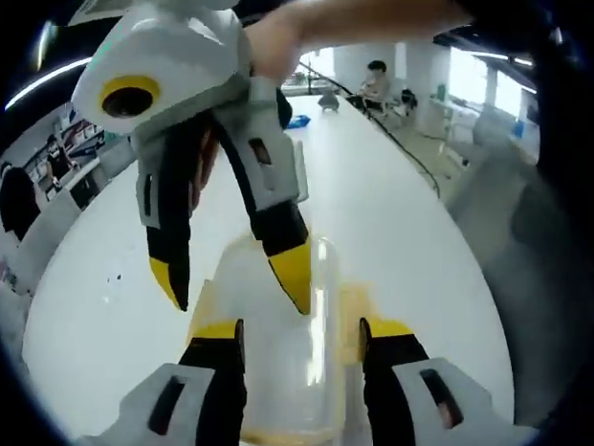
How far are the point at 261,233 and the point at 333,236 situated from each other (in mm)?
196

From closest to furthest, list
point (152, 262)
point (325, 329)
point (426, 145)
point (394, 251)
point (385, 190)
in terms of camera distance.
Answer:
point (152, 262) < point (325, 329) < point (394, 251) < point (385, 190) < point (426, 145)

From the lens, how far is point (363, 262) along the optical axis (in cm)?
24.5

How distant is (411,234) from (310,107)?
1.065m

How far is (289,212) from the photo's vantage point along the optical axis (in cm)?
9.9

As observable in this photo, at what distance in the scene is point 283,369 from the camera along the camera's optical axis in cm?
15.6

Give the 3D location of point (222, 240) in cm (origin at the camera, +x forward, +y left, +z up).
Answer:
(29.7, 11.5, -2.7)

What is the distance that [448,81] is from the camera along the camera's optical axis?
2067 mm

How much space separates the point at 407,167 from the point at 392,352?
0.469 metres

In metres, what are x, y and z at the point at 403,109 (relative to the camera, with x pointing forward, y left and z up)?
(3.010, -1.990, 2.151)

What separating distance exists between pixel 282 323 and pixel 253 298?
0.047 meters

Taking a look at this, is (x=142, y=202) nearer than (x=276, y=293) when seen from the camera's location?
Yes

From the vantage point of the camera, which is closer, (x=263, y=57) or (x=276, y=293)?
(x=263, y=57)

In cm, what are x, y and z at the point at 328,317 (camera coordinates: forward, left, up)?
(19.6, -3.3, -9.9)

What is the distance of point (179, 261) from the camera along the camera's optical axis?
11.7cm

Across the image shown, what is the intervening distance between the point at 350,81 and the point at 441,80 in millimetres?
1756

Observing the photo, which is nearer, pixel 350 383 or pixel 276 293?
pixel 350 383

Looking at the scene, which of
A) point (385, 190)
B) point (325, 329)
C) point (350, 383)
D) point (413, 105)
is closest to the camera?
point (350, 383)

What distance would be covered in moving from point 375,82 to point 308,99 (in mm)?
1778

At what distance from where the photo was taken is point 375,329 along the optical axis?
85 millimetres

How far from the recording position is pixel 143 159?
94 millimetres

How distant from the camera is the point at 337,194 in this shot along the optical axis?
36.1 centimetres

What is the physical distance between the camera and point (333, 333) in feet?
0.596
